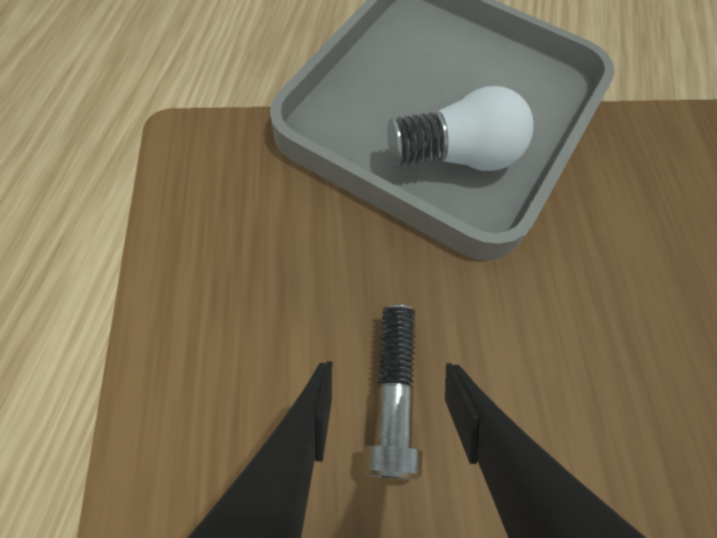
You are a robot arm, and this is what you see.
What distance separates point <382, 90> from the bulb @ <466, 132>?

about 8 cm

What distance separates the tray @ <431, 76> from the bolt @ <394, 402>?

about 21 cm

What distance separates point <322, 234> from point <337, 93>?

about 10 cm

